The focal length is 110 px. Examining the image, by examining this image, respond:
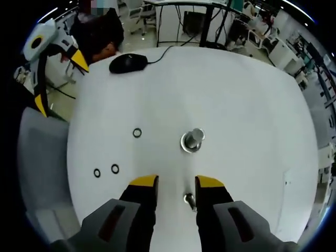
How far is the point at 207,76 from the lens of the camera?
25.1cm

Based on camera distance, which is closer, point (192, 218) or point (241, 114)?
point (192, 218)

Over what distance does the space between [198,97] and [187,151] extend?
0.391 ft

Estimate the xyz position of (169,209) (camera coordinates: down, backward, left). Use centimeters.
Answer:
(14.5, -16.1, 0.5)

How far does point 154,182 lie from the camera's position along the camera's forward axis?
0.09 m

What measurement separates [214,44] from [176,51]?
155.2 cm

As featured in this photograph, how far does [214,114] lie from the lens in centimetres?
21.9

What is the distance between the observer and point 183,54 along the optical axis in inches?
10.81

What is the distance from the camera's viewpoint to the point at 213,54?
0.28 m

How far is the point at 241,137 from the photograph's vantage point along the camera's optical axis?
20.6cm

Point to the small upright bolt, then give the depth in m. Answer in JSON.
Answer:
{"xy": [188, 199], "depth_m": 0.157}

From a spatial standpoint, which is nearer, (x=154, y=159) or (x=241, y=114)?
(x=154, y=159)

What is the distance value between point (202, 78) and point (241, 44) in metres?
2.07

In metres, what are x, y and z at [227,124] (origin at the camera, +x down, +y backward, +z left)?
(-0.008, -0.213, -0.116)

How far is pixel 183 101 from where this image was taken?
0.737 feet

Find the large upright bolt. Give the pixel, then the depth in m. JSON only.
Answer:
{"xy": [192, 139], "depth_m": 0.140}

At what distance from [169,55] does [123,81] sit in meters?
0.15

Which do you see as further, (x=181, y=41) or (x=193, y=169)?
(x=181, y=41)

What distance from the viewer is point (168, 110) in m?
0.22
